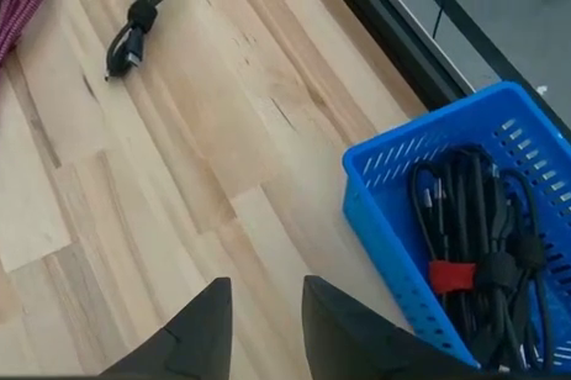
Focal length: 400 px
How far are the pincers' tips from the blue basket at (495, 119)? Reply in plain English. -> Measured at the fingertips, my distance to the blue basket is 20.0 cm.
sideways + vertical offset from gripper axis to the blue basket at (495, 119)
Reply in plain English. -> To center the blue basket at (495, 119) on the tool axis, the gripper moves 14.0 cm right and 3.2 cm up.
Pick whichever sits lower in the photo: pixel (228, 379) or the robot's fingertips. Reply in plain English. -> In the photo, pixel (228, 379) appears lower than the robot's fingertips.
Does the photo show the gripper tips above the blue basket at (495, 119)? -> No.
